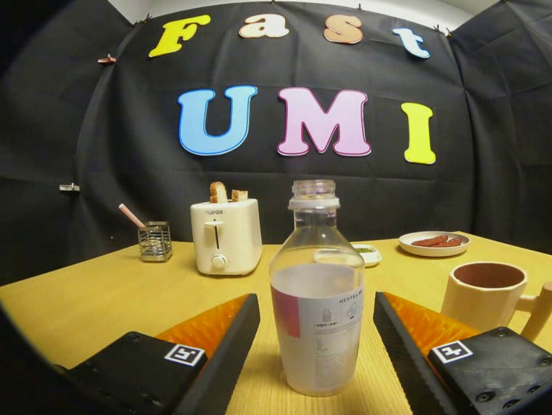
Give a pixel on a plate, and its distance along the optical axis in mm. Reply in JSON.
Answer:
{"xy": [434, 253], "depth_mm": 457}

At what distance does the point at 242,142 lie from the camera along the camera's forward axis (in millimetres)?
779

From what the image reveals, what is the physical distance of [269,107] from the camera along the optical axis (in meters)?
0.774

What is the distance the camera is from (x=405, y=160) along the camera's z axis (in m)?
0.804

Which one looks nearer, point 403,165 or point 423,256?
point 423,256

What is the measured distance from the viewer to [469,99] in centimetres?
79.1

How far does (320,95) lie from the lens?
777 millimetres

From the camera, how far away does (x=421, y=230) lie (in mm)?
827

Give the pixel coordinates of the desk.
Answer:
(88, 299)

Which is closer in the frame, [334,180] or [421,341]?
[421,341]

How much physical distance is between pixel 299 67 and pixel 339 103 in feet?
0.774

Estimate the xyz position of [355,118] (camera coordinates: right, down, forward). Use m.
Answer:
(0.283, -0.376, 0.784)

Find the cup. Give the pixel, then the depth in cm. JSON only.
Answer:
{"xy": [487, 299], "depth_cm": 12.5}

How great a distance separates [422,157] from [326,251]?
2.990 feet

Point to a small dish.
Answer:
(368, 254)

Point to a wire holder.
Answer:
[155, 241]

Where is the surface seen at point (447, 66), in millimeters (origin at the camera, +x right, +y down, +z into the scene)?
(864, -869, 790)

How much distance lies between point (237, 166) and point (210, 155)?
10.6cm

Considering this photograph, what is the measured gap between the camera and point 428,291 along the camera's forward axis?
31.2 cm

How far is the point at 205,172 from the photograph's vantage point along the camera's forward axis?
0.782 meters

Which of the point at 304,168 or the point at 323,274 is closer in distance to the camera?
the point at 323,274

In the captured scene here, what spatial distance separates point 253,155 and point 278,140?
0.105 m

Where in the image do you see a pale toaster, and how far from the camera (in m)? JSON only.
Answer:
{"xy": [225, 236], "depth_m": 0.437}
